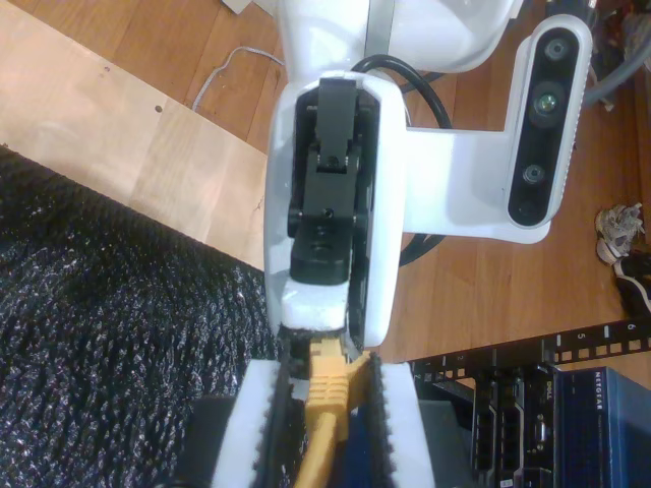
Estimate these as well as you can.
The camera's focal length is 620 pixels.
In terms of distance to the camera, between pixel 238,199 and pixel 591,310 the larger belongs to pixel 591,310.
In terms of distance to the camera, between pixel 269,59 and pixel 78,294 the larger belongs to pixel 269,59.
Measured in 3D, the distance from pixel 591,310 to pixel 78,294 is 291 centimeters.
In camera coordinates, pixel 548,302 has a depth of 275 centimeters.
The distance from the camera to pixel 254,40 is 210 centimeters.
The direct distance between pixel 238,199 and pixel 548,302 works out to 232 centimeters.
